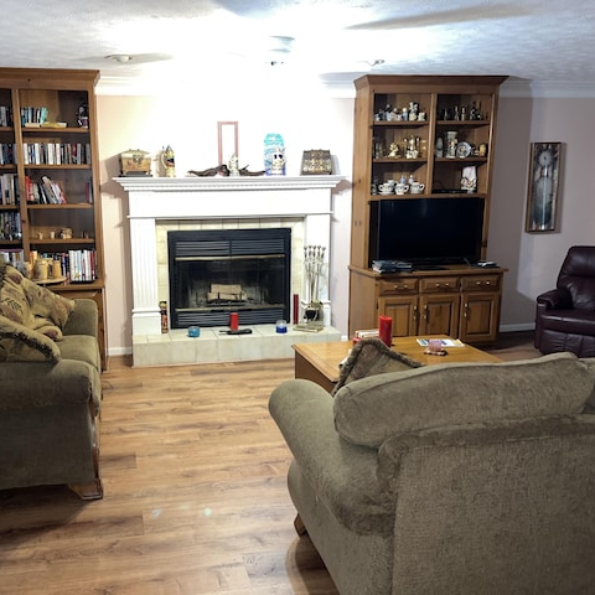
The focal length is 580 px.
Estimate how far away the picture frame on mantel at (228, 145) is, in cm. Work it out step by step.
Endpoints: (225, 121), (226, 163)
Actual span: about 37.8 cm
Apparent span = sqrt((226 - 225)^2 + (163 - 121)^2) = 42 px
Depth = focal length * actual span / apparent span = 580 * 37.8 / 42 = 522.0 cm
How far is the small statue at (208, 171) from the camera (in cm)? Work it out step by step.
Endpoints: (187, 172), (229, 170)
Actual span: about 36.0 cm
Apparent span = sqrt((229 - 187)^2 + (172 - 170)^2) = 42 px
Depth = focal length * actual span / apparent span = 580 * 36.0 / 42 = 497.1 cm
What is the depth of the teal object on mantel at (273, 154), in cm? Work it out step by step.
Endpoints: (273, 132), (274, 175)
Actual span: about 36.9 cm
Apparent span = sqrt((274 - 273)^2 + (175 - 132)^2) = 43 px
Depth = focal length * actual span / apparent span = 580 * 36.9 / 43 = 497.7 cm
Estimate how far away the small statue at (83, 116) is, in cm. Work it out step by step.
Endpoints: (82, 102), (82, 127)
Actual span: about 20.7 cm
Apparent span = 127 - 102 = 25 px
Depth = focal length * actual span / apparent span = 580 * 20.7 / 25 = 480.2 cm
